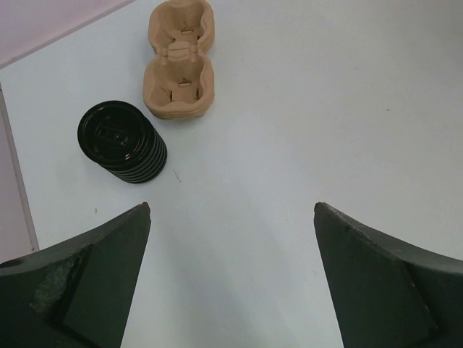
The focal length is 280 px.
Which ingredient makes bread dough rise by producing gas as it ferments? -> Yeast
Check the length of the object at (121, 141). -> About 5 in.
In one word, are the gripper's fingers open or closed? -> Open
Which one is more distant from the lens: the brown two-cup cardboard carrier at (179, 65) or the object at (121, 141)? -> The brown two-cup cardboard carrier.
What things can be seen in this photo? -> A brown molded two-cup carrier, a stack of round black lids or cups, a white surface, and two dark gripper fingers.
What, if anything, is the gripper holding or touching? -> The gripper isn't holding or touching any object.
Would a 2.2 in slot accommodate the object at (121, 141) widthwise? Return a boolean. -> False
